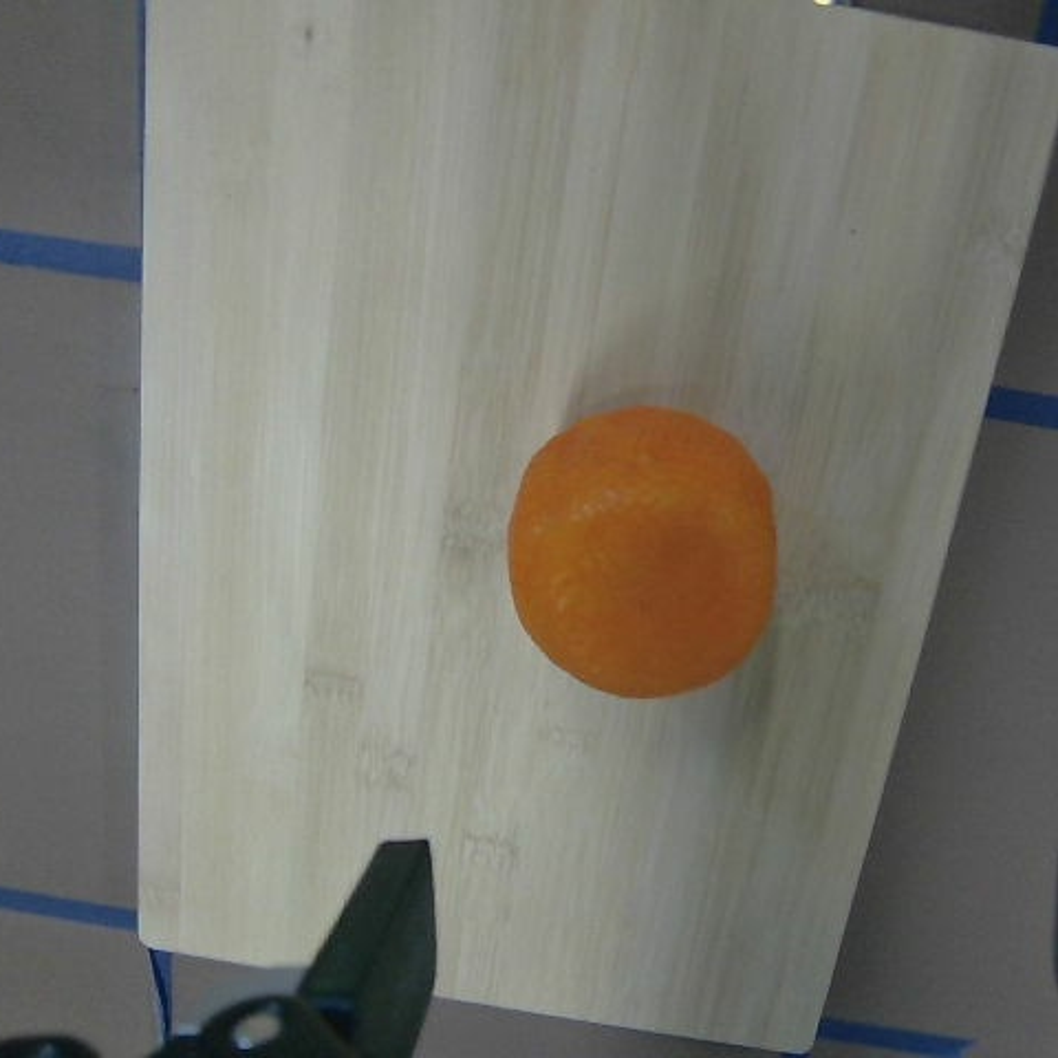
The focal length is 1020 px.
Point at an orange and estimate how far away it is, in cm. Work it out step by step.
Location: (644, 549)
Opposite edges: (510, 551), (774, 551)
Apparent size = 774 - 510 = 264 px
Actual size ≈ 6.4 cm
Distance from the camera = focal length * actual size / apparent size = 1020 * 6.4 / 264 = 24.7 cm
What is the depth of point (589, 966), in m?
0.361
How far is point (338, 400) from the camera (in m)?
0.299
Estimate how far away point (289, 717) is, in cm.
33.4
